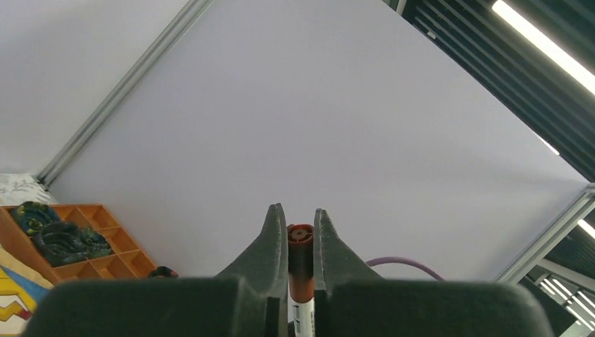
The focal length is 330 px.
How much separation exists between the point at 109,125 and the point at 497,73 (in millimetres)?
2727

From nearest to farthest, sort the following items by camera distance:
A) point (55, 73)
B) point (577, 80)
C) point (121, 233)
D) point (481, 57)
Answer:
point (55, 73) < point (121, 233) < point (577, 80) < point (481, 57)

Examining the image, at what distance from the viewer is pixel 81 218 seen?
82.5 centimetres

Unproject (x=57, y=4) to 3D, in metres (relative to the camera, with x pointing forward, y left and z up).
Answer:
(0.642, 0.452, 0.310)

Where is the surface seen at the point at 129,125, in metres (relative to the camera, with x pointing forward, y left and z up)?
(0.919, 0.456, 0.118)

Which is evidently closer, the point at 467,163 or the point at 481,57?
the point at 467,163

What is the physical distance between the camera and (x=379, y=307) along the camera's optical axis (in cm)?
3.1

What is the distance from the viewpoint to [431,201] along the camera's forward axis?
0.772 metres

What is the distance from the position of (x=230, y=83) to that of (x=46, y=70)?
390 millimetres

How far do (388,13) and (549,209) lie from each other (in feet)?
1.928

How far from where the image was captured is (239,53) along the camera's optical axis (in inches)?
34.24

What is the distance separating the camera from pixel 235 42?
0.871 m

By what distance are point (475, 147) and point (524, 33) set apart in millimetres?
1759

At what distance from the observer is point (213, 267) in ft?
2.849

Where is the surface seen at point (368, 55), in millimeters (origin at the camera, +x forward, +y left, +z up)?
(804, -174, 275)

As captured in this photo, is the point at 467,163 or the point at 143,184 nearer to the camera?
the point at 467,163

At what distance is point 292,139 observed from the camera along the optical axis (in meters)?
0.841

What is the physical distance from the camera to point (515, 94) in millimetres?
2566

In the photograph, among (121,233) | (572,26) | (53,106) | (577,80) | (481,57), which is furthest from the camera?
(481,57)

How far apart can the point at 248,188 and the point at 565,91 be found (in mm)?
2340

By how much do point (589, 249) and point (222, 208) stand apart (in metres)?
4.598

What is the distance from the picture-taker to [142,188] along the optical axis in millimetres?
909

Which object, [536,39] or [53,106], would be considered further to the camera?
[536,39]
